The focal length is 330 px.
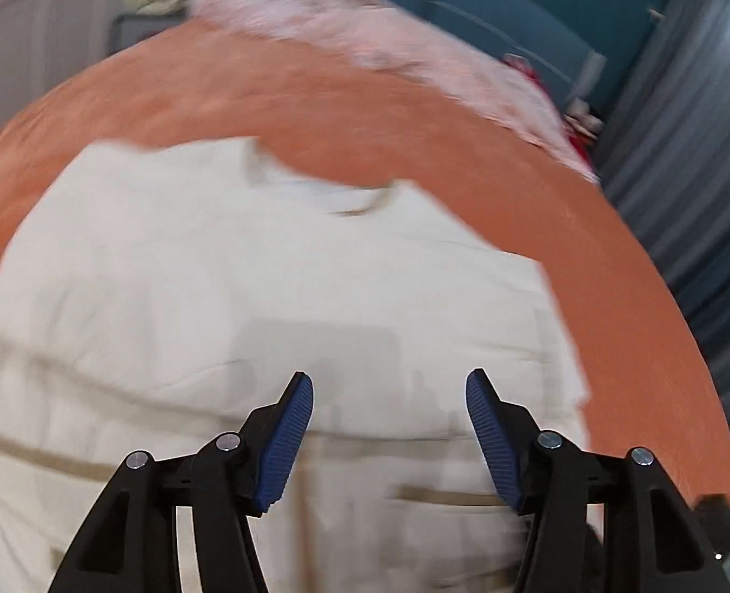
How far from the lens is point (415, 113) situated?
694 mm

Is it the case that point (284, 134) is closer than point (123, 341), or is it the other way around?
point (123, 341)

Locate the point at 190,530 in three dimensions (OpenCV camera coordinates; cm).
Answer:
(-9.6, 12.5, 12.6)

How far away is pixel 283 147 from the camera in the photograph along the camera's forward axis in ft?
1.32

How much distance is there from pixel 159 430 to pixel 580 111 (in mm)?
2098

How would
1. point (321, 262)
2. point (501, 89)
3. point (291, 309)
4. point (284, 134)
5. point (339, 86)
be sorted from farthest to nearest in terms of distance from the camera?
point (501, 89), point (339, 86), point (284, 134), point (321, 262), point (291, 309)

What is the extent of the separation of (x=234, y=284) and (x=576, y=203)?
3.123 feet

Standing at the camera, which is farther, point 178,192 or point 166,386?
point 178,192

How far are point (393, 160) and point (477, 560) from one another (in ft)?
1.67

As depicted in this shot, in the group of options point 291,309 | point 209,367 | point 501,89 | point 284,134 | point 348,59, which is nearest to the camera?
point 209,367

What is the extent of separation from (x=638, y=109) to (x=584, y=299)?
5.952 feet

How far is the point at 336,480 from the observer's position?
17.7cm

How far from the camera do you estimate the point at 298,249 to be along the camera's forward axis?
0.28 metres

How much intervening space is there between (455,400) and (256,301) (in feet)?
0.54

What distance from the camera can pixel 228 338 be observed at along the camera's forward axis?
0.21m

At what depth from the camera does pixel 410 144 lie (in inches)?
21.81

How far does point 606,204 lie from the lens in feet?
3.41

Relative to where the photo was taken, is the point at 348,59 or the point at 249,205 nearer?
the point at 249,205

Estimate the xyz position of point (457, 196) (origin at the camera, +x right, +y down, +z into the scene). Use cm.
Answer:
(14.3, -15.7, 49.0)

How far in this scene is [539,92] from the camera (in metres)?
1.03

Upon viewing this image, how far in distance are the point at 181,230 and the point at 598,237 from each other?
0.90 meters

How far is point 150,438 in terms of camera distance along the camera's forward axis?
14.9 cm

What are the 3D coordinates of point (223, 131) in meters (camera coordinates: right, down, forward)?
(-0.194, -0.219, 0.380)
